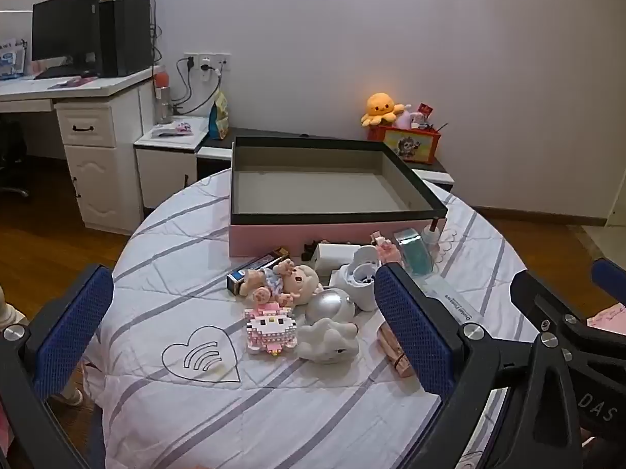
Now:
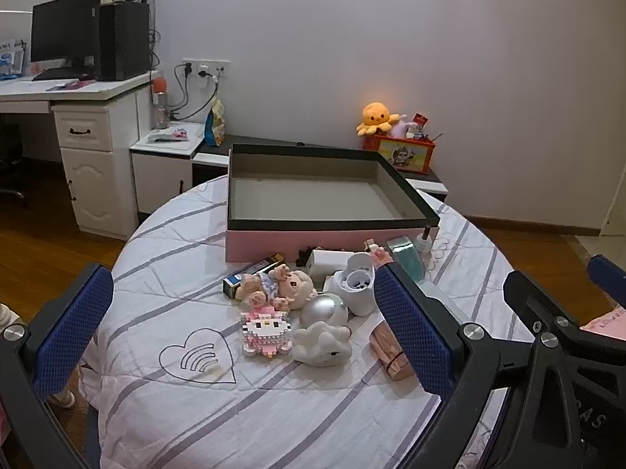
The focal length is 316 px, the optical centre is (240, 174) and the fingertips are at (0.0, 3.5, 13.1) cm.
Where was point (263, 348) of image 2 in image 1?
[268, 346]
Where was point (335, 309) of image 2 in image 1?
[341, 304]
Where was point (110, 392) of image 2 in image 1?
[113, 392]
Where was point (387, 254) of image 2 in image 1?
[394, 247]
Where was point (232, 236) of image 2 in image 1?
[236, 231]
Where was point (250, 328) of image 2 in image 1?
[254, 325]
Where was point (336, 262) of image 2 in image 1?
[342, 256]
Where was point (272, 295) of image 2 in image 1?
[277, 291]
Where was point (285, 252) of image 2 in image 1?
[290, 246]
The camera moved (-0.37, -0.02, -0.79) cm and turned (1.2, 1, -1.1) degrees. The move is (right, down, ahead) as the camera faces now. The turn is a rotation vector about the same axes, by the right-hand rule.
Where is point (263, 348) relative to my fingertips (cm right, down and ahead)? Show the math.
In image 1: (268, 346)
Lens distortion: too large to triangulate
Depth by eye ≈ 24.0 cm
Right of the camera ≈ 2.0 cm
Down from the camera ≈ 14.9 cm
From the fingertips = (right, down, depth) - fingertips = (2.0, 14.9, 24.0) - (0.0, 3.5, 13.1) = (2.0, 11.4, 10.9) cm
If I closed now, would that point be between the fingertips? no
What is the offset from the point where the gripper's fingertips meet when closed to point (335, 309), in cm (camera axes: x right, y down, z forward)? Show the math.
In image 1: (341, 304)
Lens distortion: too large to triangulate
Depth by eye ≈ 25.1 cm
Right of the camera ≈ 8.4 cm
Down from the camera ≈ 11.9 cm
From the fingertips = (right, down, depth) - fingertips = (8.4, 11.9, 25.1) - (0.0, 3.5, 13.1) = (8.4, 8.4, 12.0) cm
If I closed now, would that point be between the fingertips? no
